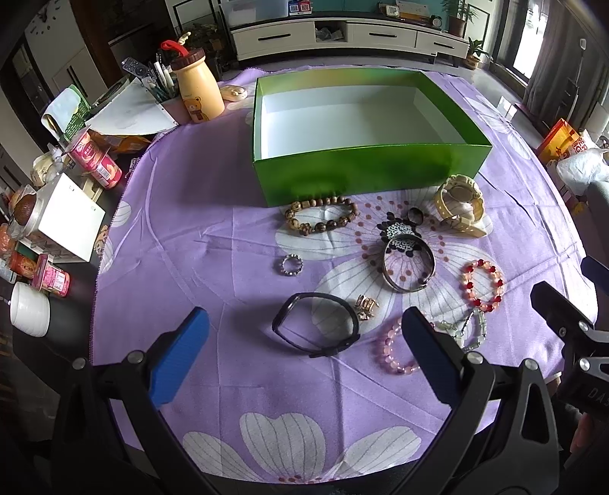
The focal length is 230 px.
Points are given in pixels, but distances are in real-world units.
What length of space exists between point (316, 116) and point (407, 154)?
192mm

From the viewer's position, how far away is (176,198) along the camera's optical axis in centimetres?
28.4

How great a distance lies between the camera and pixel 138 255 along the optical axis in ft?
0.818

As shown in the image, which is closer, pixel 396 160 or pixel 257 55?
pixel 396 160

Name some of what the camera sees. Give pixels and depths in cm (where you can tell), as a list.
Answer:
- white cup (29, 310)
- black band (315, 329)
- open green box (365, 171): 22.5 cm
- small sparkly ring (292, 264)
- bear-printed bottle (198, 89): 31.0 cm
- brown wooden bead bracelet (322, 214)

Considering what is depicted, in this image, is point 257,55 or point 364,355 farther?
point 257,55

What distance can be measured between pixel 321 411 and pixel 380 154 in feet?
0.791

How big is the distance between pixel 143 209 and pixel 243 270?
198 millimetres

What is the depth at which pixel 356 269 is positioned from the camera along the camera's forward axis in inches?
8.75

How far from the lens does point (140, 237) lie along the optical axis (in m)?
0.261

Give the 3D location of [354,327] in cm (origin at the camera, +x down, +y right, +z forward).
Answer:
(7.5, 4.4, 19.2)

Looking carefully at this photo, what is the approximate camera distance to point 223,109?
0.381m

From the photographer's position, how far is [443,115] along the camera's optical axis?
272mm

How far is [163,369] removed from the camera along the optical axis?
2.56 inches

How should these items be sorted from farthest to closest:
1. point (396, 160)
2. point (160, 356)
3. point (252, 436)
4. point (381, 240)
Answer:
point (381, 240), point (396, 160), point (252, 436), point (160, 356)

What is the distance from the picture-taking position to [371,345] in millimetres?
189

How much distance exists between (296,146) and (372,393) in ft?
1.006

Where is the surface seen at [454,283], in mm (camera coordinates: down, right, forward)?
(44, 156, 205)
